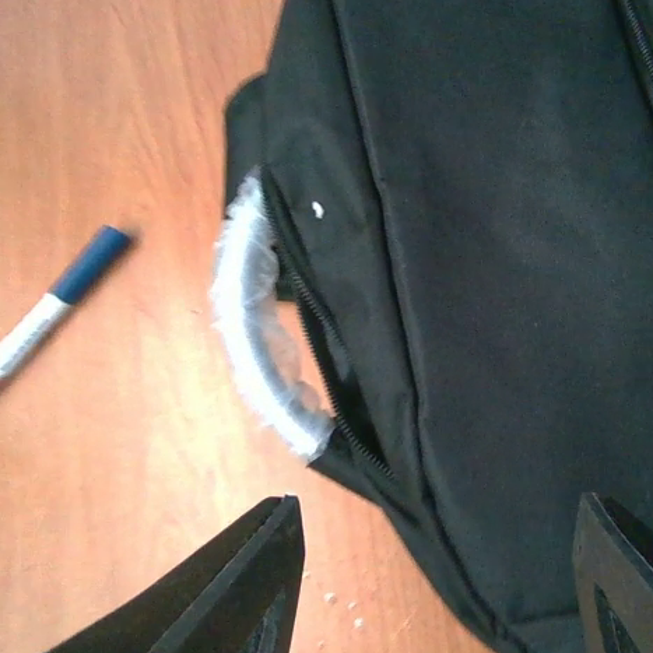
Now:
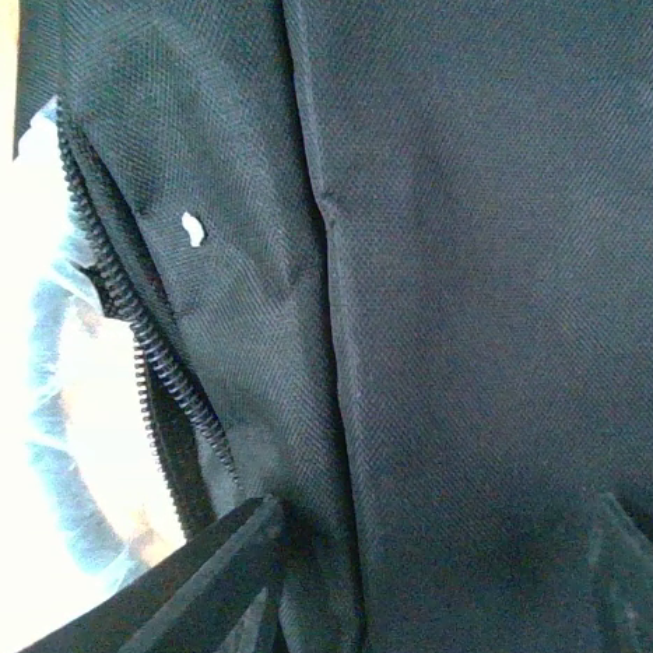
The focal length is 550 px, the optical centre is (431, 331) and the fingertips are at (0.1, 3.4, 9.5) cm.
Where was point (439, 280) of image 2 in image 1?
[441, 215]
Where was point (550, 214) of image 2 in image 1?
[496, 186]
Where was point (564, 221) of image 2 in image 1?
[504, 189]
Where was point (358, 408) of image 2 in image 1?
[404, 276]
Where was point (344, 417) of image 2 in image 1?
[397, 286]
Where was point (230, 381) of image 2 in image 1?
[337, 285]
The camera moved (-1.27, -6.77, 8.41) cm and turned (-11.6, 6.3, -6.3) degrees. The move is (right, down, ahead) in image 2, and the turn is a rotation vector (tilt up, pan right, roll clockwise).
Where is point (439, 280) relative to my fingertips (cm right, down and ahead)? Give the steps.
Same point in image 1: (441, 215)
Lens distortion: small
With the camera's turn undone = (441, 215) rotated by (11.6, -6.3, 6.3) degrees = (399, 90)
Parallax in y = 90 - 280 = -190 px
Pixels from centre = 90 - 331 = -241 px
Depth = (focal length · move down - pixels from centre · move ahead) / parallax = (550 · (-6.77) - (-241) · 8.41) / (-190) = (-3723.5 - (-2026.81)) / (-190) = -1696.69 / (-190) = 8.9 cm
Right of the camera = (x - centre x) · depth / focal length = (439 - 431) · 8.9 / 550 = 0.1 cm
Down from the camera = (y - centre y) · depth / focal length = (280 - 331) · 8.9 / 550 = -0.8 cm
From the fingertips = (right, down, depth) - fingertips = (0.1, -0.8, 8.9) - (0.1, 3.4, 9.5) = (0.0, -4.2, -0.6) cm
Between the fingers? no
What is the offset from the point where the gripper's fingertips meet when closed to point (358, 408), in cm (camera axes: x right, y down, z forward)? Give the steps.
Same point in image 1: (404, 276)
Lens distortion: small
With the camera's turn undone = (404, 276) rotated by (11.6, -6.3, 6.3) degrees = (353, 152)
Parallax in y = 152 - 408 = -256 px
Pixels from centre = 152 - 331 = -179 px
Depth = (focal length · move down - pixels from centre · move ahead) / parallax = (550 · (-6.77) - (-179) · 8.41) / (-256) = (-3723.5 - (-1505.39)) / (-256) = -2218.11 / (-256) = 8.7 cm
Right of the camera = (x - centre x) · depth / focal length = (358 - 431) · 8.7 / 550 = -1.2 cm
Down from the camera = (y - centre y) · depth / focal length = (408 - 331) · 8.7 / 550 = 1.2 cm
From the fingertips = (right, down, depth) - fingertips = (-1.2, 1.2, 8.7) - (0.1, 3.4, 9.5) = (-1.3, -2.2, -0.8) cm
Between the fingers? no
